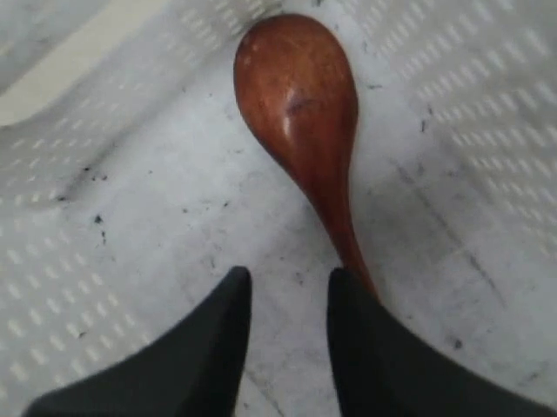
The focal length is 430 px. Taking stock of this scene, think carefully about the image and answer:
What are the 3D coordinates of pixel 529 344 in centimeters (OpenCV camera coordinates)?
(8.9, 5.4, 15.3)

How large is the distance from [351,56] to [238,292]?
94 millimetres

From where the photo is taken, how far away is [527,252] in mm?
152

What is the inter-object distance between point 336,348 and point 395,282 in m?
0.061

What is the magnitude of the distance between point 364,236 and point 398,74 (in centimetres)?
5.9

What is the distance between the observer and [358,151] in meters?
0.155

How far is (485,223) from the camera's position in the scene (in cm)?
15.3

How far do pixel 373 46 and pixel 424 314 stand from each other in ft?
0.321

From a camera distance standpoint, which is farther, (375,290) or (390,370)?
(375,290)

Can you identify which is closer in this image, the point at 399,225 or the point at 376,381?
the point at 376,381

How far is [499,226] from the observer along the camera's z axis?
0.153 meters

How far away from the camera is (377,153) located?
0.505ft

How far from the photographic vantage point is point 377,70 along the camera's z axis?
151mm

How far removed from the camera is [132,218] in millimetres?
161

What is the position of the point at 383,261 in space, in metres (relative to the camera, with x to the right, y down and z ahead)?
(0.039, 0.026, 0.158)

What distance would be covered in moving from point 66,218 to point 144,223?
30 millimetres

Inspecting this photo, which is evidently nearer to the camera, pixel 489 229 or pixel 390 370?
pixel 390 370

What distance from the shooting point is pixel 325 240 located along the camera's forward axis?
0.157 meters

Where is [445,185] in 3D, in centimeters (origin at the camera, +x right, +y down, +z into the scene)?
(6.0, -0.2, 15.4)

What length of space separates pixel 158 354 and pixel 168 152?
0.097m

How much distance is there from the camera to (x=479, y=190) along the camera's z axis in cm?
15.2
